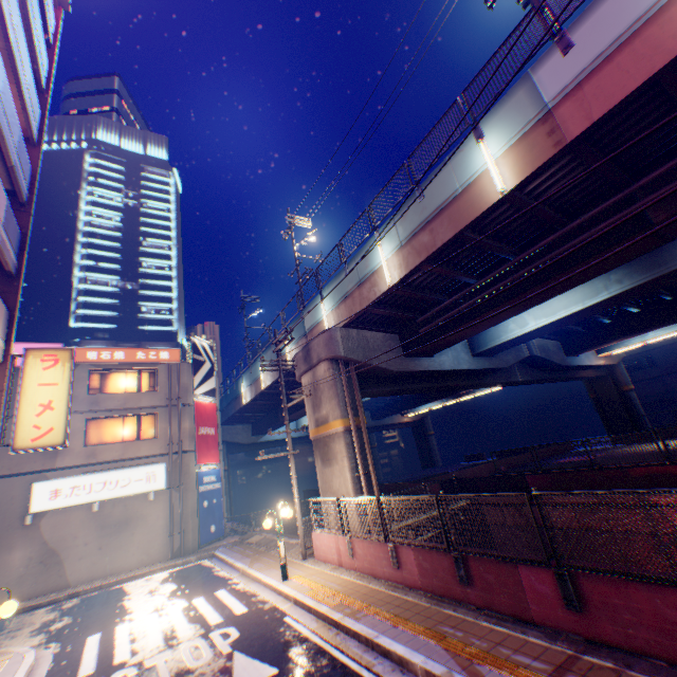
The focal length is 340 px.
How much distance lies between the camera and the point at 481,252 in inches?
489

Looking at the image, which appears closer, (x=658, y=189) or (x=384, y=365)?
(x=658, y=189)

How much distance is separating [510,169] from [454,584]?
1041 centimetres

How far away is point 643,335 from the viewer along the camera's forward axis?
2638 centimetres

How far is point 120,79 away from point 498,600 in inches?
4019

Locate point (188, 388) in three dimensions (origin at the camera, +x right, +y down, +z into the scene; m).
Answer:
(-10.25, 3.44, 23.17)

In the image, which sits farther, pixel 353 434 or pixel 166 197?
pixel 166 197

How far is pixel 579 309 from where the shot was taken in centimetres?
1550

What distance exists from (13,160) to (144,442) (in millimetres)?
15503

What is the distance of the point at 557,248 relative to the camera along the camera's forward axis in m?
11.3

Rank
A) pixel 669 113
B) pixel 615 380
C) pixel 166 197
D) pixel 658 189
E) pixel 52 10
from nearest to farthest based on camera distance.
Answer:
1. pixel 669 113
2. pixel 658 189
3. pixel 52 10
4. pixel 615 380
5. pixel 166 197

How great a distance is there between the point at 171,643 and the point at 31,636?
22.7 ft

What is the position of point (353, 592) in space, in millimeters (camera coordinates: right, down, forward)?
(419, 6946, 9242)

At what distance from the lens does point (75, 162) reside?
54.0m

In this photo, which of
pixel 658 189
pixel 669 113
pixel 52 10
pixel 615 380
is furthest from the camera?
pixel 615 380

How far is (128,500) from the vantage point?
19219 millimetres

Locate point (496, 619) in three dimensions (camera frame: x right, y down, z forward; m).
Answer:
(3.05, 5.43, 6.54)

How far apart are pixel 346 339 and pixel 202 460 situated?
555 inches

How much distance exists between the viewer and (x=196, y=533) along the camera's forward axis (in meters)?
20.4

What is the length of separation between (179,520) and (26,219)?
1709 centimetres

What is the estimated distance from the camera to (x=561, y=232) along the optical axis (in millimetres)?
10852

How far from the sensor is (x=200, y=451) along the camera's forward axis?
74.1 ft

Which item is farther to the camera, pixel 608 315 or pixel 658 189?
pixel 608 315
